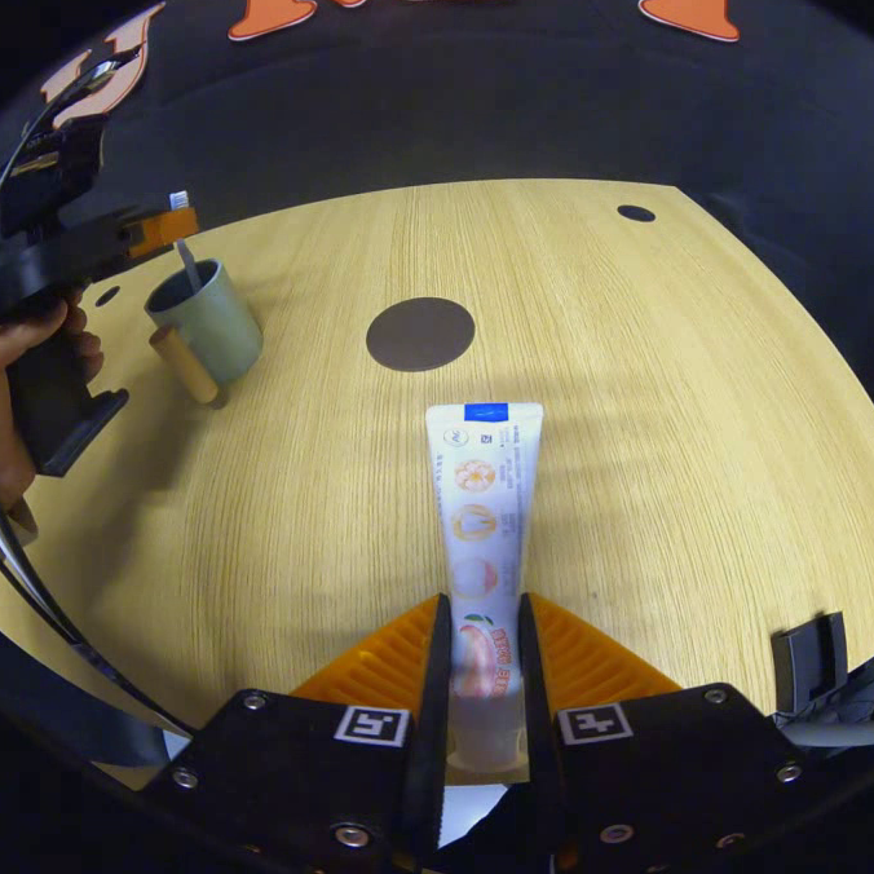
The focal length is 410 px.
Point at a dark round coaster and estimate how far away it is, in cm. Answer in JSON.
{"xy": [419, 334], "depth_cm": 34.2}
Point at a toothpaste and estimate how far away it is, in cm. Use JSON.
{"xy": [482, 515], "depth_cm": 12.2}
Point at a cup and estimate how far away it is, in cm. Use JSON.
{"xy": [207, 314], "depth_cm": 26.9}
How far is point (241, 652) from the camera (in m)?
0.191
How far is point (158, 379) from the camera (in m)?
0.335
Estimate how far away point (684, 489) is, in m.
0.248
